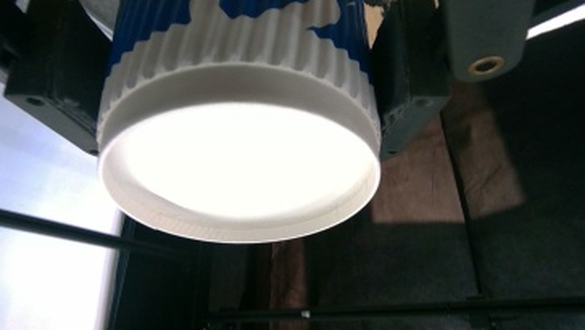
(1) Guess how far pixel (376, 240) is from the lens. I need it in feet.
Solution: 4.0 ft
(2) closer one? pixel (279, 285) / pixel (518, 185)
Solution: pixel (518, 185)
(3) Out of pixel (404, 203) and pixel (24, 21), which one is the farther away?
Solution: pixel (404, 203)
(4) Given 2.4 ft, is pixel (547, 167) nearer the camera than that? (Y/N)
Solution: N
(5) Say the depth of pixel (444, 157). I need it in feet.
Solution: 4.0 ft
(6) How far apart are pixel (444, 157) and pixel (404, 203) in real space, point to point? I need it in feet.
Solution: 0.7 ft
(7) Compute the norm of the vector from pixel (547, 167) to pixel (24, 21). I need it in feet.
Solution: 4.1 ft
